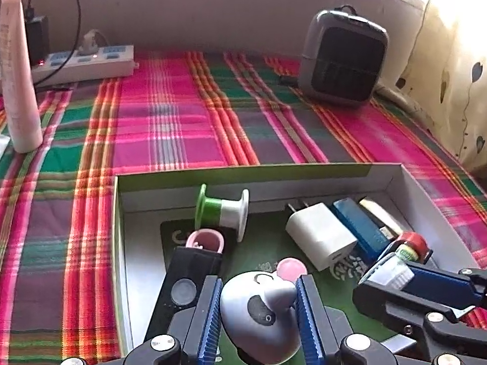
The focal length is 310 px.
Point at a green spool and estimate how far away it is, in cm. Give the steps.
Pixel: (214, 210)
Opposite edges: (195, 208), (247, 216)
Apparent size = √((247 − 195)² + (216 − 208)²) = 53 px
Actual size ≈ 3.1 cm
Distance from the camera = focal length × actual size ÷ apparent size = 310 × 3.1 ÷ 53 = 18.1 cm
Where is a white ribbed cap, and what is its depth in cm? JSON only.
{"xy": [388, 272], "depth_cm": 14.2}
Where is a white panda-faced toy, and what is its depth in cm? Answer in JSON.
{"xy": [257, 314], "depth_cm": 10.4}
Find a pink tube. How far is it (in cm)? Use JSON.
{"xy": [19, 76], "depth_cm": 17.6}
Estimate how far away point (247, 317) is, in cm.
10.3
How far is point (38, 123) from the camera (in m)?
0.224
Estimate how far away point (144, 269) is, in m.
0.173
